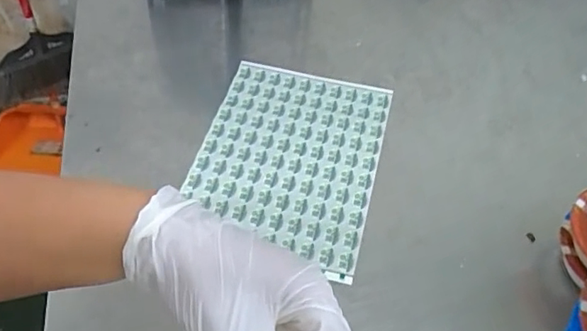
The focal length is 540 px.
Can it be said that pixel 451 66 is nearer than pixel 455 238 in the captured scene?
No

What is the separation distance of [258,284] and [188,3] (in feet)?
2.14

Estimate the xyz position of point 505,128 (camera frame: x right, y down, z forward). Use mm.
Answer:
(261, -46, 670)

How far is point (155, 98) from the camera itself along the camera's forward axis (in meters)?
0.71

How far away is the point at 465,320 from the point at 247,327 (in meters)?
0.35

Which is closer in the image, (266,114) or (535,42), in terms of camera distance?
(266,114)

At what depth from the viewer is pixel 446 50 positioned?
2.453 ft

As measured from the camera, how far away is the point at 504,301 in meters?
0.56

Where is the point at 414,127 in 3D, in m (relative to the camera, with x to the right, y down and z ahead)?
(0.151, -0.047, 0.681)

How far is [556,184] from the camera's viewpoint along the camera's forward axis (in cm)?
62.8

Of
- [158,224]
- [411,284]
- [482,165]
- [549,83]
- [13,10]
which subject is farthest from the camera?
[13,10]

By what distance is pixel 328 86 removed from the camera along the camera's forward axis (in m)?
0.72

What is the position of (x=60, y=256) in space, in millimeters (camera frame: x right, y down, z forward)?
(-125, 49, 291)

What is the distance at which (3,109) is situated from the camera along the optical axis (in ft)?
5.37

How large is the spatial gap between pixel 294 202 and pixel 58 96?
4.122 ft

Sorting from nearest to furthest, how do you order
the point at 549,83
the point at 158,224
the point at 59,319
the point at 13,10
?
the point at 158,224 < the point at 59,319 < the point at 549,83 < the point at 13,10

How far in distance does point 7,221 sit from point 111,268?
0.196ft

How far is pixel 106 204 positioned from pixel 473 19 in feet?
2.12

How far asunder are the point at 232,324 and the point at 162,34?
0.58m

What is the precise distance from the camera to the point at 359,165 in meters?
0.64

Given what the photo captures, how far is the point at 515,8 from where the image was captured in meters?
0.83

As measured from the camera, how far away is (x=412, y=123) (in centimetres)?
68.4

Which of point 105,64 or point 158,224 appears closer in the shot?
point 158,224
